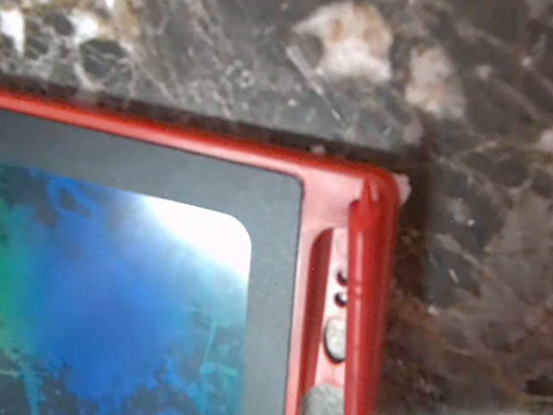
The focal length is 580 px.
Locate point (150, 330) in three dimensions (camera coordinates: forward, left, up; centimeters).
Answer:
(11.9, 2.4, -2.2)

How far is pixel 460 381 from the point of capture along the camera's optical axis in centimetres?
10.0

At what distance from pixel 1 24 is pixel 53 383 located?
0.231ft

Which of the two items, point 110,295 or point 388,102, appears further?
point 110,295

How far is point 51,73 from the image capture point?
4.51 inches

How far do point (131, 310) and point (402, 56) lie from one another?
0.230 feet

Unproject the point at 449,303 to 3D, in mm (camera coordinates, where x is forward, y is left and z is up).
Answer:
(96, -30, -15)

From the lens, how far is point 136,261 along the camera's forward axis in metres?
0.115

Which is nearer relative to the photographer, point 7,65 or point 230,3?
point 230,3

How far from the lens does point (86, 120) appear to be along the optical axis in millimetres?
111

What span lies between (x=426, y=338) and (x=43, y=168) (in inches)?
3.07

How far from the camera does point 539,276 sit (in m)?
0.089

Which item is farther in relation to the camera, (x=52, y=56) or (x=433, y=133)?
(x=52, y=56)

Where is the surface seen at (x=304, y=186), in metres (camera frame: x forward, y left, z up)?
(0.097, -0.005, 0.003)

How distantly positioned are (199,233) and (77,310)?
0.115 feet

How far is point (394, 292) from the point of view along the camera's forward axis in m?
0.100

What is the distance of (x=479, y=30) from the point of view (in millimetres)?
81

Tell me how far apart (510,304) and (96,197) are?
3.03 inches

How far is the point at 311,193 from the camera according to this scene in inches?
3.81

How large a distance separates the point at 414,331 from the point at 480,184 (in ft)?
0.091

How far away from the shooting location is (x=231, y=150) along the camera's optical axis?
10.1cm
